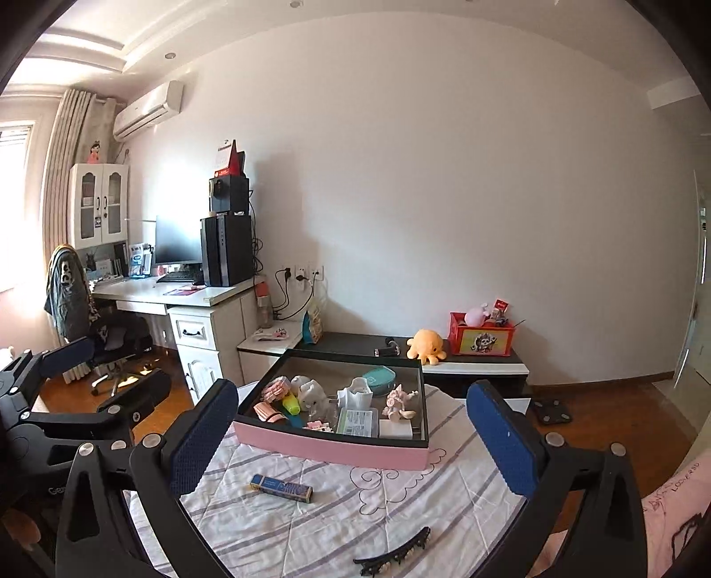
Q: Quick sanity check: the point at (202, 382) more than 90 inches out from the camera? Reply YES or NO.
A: NO
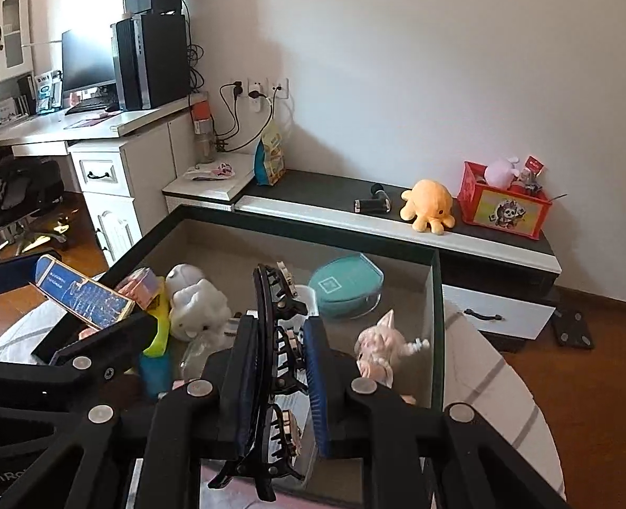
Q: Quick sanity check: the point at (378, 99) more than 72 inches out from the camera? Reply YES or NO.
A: NO
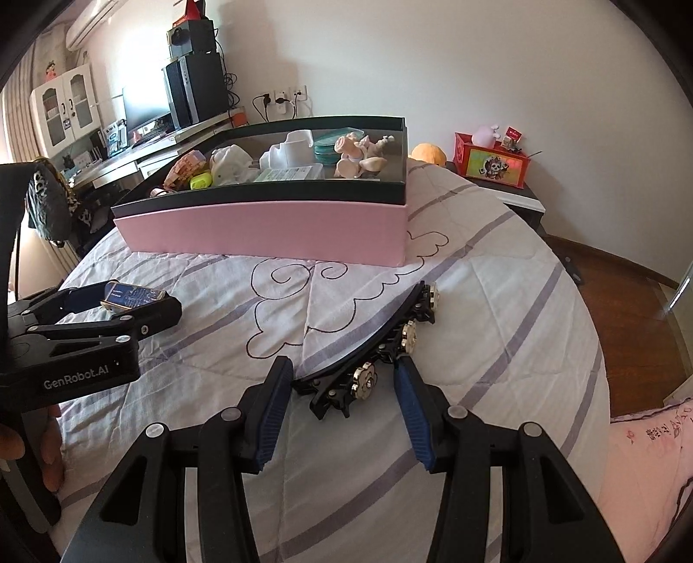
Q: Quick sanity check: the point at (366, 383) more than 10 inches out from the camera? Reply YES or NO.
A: NO
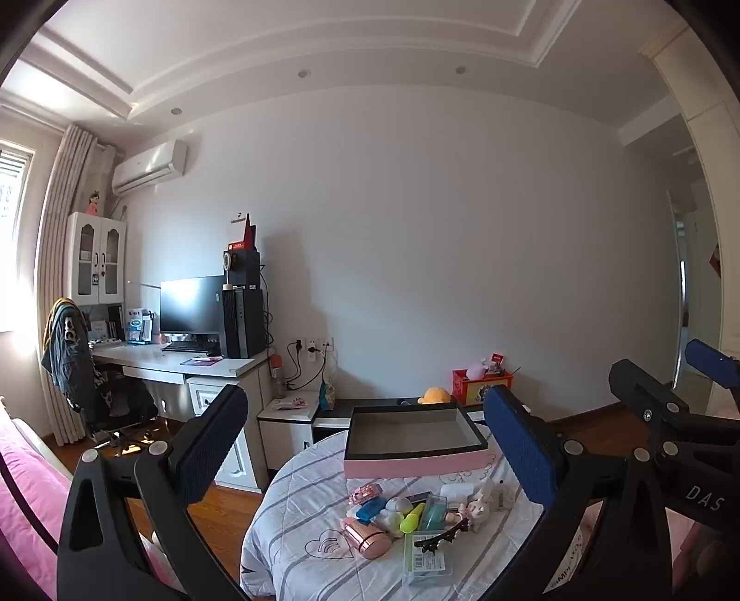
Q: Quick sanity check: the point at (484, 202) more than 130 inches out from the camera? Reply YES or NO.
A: NO
